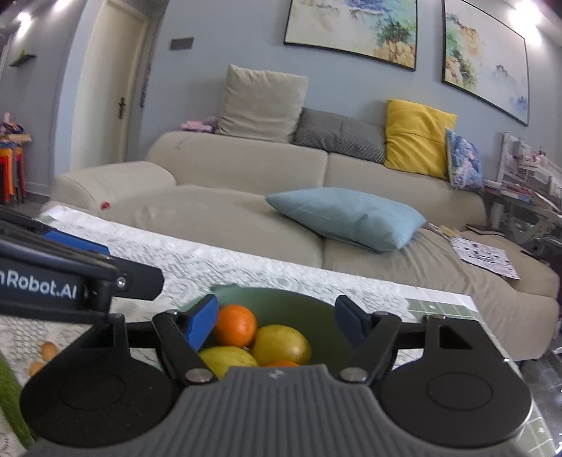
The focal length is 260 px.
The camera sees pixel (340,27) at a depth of 113.8 centimeters.
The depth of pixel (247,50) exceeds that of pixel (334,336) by 101.0 centimeters.
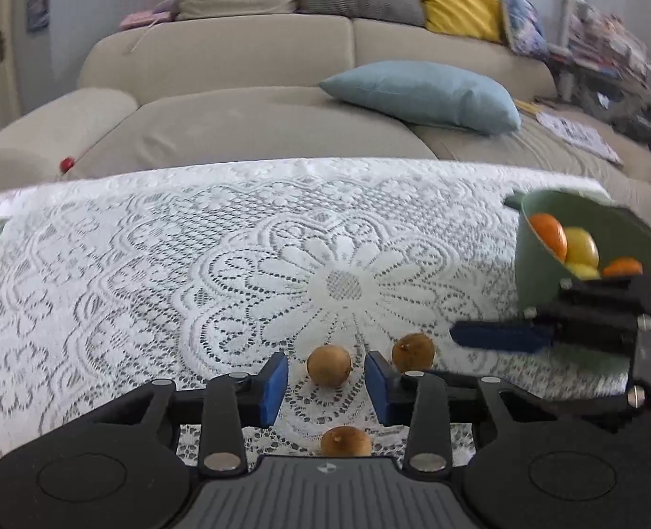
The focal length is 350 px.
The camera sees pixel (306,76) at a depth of 105.4 centimeters.
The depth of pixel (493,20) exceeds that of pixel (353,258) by 76.9 centimeters.
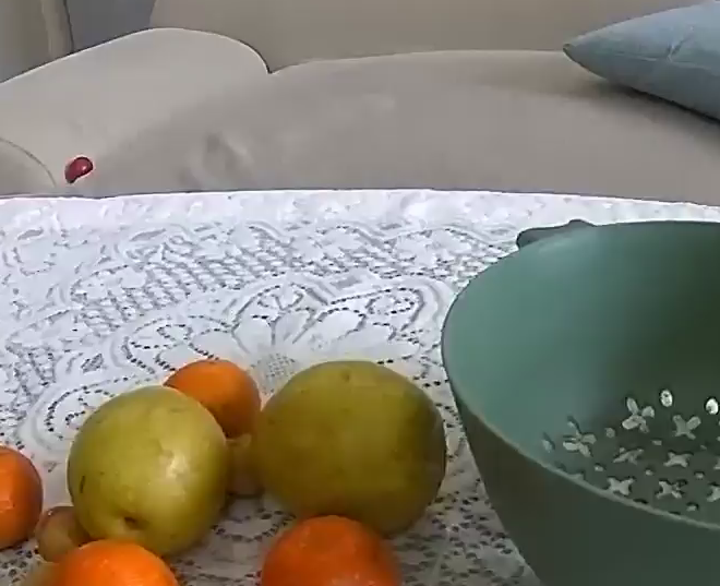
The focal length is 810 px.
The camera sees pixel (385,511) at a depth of 26.7 centimeters.
